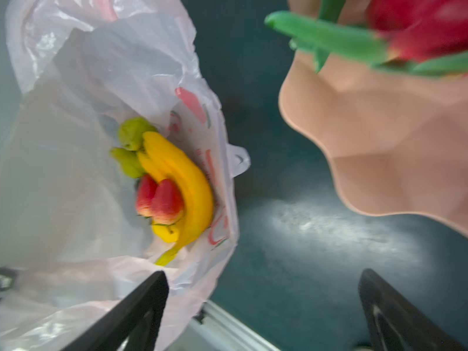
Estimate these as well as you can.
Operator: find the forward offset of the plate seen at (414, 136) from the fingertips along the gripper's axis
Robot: 109 millimetres
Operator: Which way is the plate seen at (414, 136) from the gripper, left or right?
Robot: Right
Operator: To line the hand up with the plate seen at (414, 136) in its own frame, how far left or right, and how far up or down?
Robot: Right: 135 millimetres, up: 38 millimetres
